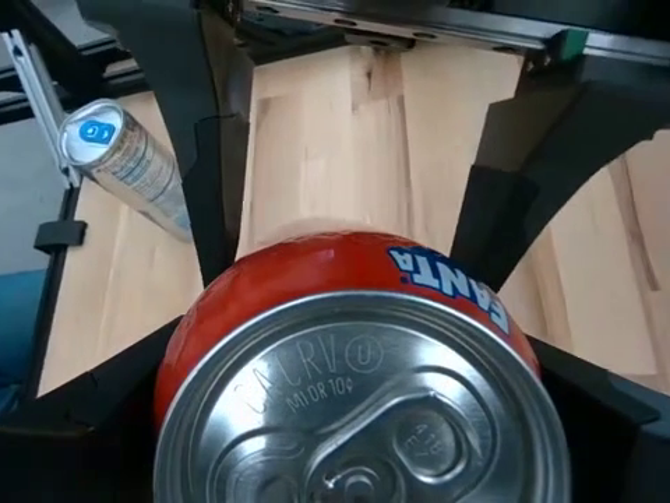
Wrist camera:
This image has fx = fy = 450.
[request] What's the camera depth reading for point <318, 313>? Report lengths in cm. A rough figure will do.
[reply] 7
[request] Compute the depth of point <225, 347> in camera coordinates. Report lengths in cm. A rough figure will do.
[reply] 6
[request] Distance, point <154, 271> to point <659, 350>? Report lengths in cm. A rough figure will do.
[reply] 37
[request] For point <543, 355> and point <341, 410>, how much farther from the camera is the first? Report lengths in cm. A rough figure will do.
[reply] 2
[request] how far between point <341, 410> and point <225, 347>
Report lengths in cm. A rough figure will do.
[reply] 2
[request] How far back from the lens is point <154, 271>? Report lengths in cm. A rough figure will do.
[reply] 38
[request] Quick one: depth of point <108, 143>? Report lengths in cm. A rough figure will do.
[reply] 28
